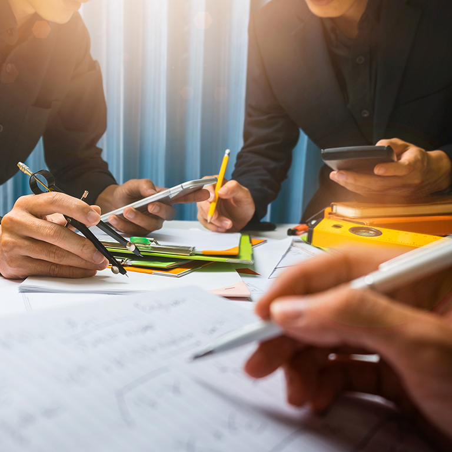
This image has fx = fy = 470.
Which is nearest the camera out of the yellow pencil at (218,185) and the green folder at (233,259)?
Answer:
The green folder.
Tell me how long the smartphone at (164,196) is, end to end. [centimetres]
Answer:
16.6cm.
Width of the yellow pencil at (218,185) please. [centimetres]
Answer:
0.7cm.
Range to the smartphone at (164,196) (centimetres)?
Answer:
62.0cm.
